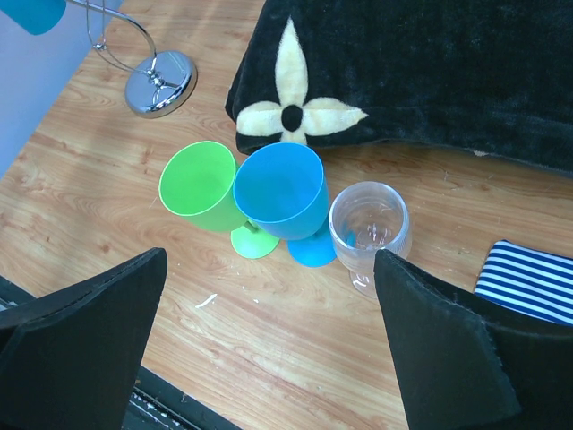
Checking: how far is the point at column 154, row 139 from my camera right now, in centimetres? Reply in plain English.
From the lens, the point at column 154, row 139 is about 61.7 centimeters away.
From the camera, how far is the point at column 554, row 227, in centimetres? Reply in plain English.
Measured from the camera, the point at column 554, row 227 is 38.5 centimeters away.
What's the range from the camera to the point at column 149, row 150, in centimetres? Reply in plain English.
Relative to the camera, the point at column 149, row 150 sits at a depth of 60.9 centimeters.
Camera-to-point at column 461, row 142 range, in centimetres? Reply in plain English.
Looking through the camera, the point at column 461, row 142 is about 31.8 centimeters away.
